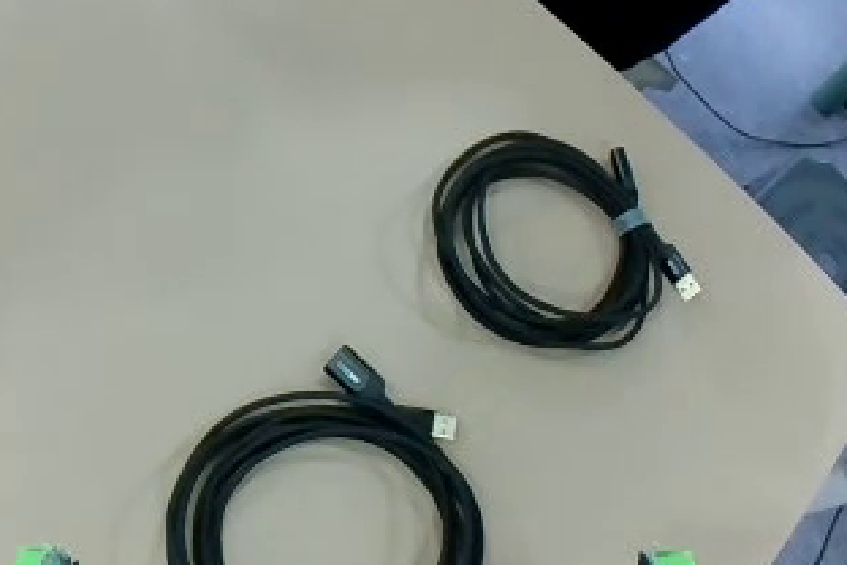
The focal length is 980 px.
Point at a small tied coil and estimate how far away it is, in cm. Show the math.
Location: (639, 243)
Edge pixels: (494, 137), (605, 349)
Size in the image = √((605 - 494)² + (349 - 137)²) = 239 px
True size ≈ 13.8 cm
Depth = focal length × true size / size in the image = 980 × 13.8 / 239 = 56.6 cm
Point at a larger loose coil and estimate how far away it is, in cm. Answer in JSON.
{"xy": [462, 541], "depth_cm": 47.8}
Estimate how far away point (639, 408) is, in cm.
53.5
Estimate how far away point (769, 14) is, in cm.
183.5
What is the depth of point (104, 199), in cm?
52.5
